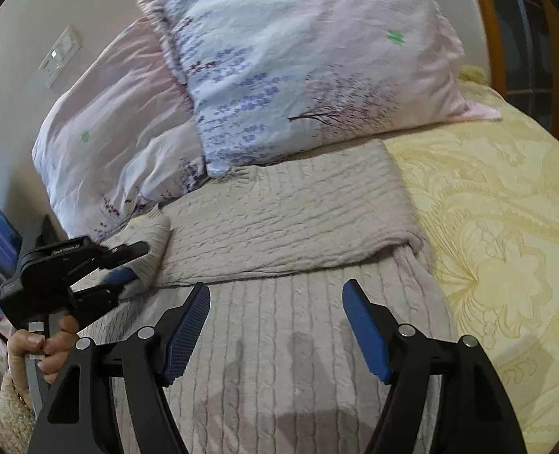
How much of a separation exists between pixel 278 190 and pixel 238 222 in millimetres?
60

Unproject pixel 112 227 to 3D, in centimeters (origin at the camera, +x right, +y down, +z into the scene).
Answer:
(-37.6, 0.4, 43.7)

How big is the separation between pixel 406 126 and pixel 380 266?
213 millimetres

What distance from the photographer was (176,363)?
0.07 metres

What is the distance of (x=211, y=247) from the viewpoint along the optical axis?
0.26 meters

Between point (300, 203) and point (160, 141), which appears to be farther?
point (160, 141)

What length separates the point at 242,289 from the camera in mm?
204

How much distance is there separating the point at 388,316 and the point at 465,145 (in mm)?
268

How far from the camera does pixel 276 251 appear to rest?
21.6cm

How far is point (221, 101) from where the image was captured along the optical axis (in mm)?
284

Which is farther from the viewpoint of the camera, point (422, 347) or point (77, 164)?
point (77, 164)

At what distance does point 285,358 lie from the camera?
0.15 metres

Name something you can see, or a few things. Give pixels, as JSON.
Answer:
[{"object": "yellow bedspread", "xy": [507, 243]}]

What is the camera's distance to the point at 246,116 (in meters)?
0.29

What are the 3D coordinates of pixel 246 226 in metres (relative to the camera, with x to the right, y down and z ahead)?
(-0.037, 0.000, 0.259)

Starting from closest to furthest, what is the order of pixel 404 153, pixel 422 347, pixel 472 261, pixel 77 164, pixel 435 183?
pixel 422 347 → pixel 472 261 → pixel 435 183 → pixel 404 153 → pixel 77 164

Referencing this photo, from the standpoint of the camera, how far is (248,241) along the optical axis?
24.1 cm

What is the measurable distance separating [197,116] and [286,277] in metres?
0.28
